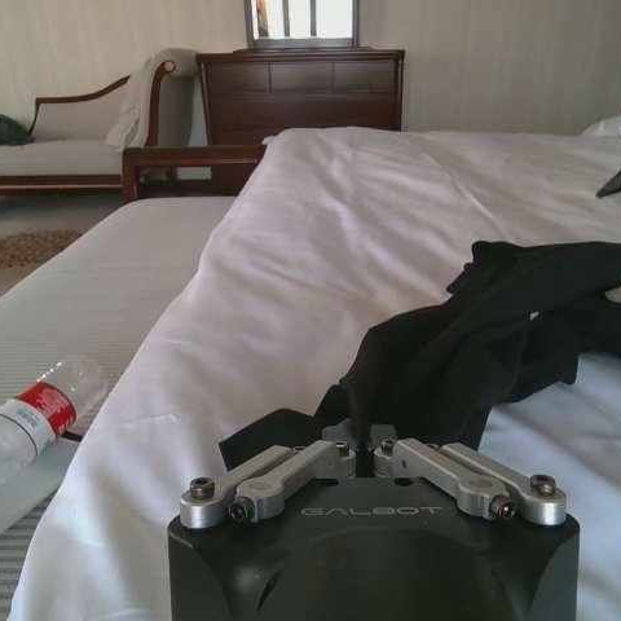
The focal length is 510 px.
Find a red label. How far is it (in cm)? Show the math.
Pixel: (45, 397)
Edge pixels: (30, 388), (70, 424)
Size in the image = √((70 - 30)² + (424 - 388)²) = 54 px
True size ≈ 5.7 cm
Depth = focal length · true size / size in the image = 510 · 5.7 / 54 = 53.8 cm
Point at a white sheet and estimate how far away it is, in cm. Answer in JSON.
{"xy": [353, 225], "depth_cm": 69.1}
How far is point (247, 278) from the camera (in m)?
0.516
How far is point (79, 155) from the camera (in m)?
2.879
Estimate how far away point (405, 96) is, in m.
3.330
